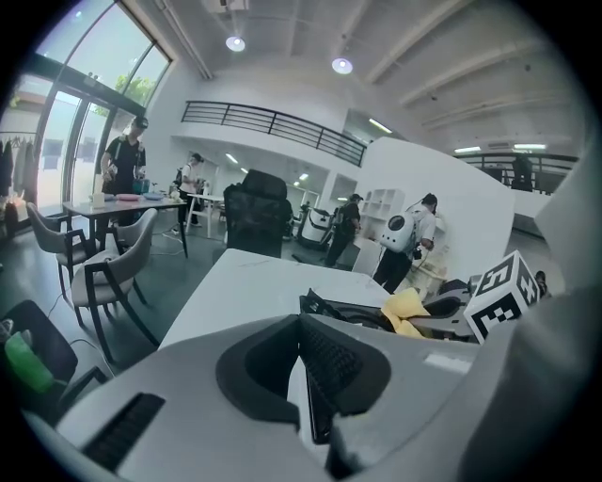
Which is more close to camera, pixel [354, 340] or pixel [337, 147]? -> pixel [354, 340]
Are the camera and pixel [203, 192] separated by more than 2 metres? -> yes
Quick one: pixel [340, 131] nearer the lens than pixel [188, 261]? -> no
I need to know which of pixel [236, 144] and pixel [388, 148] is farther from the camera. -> pixel [236, 144]
